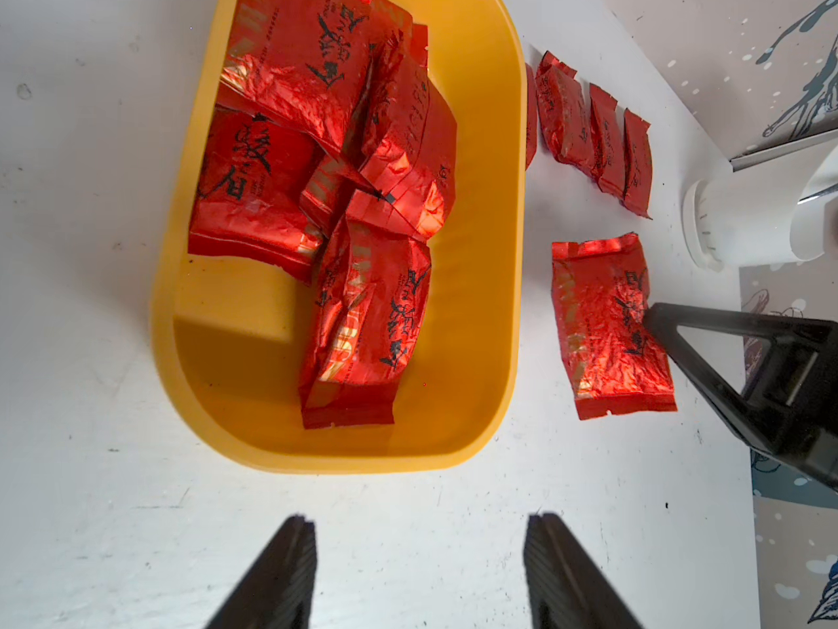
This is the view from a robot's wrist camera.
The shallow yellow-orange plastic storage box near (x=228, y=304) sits 14.1 cm from the gripper's fingertips.
